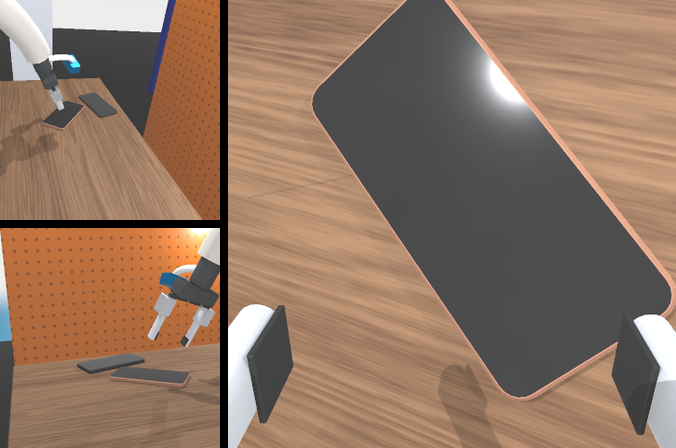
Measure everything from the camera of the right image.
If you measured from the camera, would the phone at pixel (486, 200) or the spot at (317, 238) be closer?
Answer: The phone at pixel (486, 200)
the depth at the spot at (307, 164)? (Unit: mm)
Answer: Approx. 211 millimeters
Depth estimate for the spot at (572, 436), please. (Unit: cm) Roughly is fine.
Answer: Approx. 18 centimeters
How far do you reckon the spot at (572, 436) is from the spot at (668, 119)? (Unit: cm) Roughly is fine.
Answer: Approx. 12 centimeters
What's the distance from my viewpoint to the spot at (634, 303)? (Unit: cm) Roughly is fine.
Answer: Approx. 16 centimeters
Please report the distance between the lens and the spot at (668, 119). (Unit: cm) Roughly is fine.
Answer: Approx. 16 centimeters
